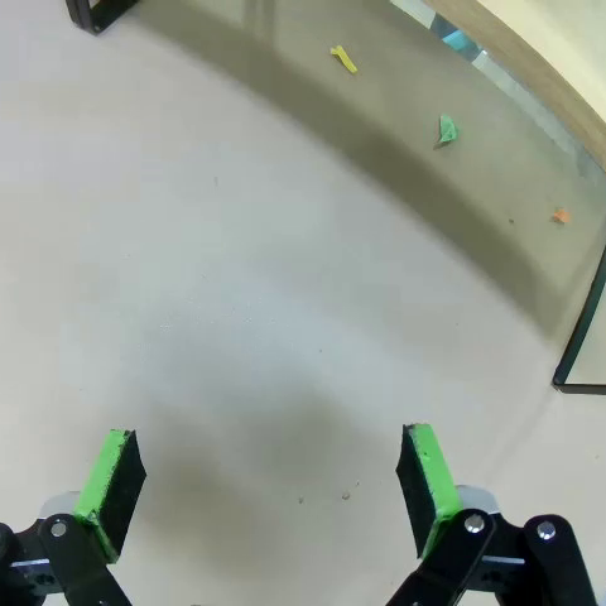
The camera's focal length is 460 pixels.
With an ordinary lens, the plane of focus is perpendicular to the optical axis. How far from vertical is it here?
about 76°
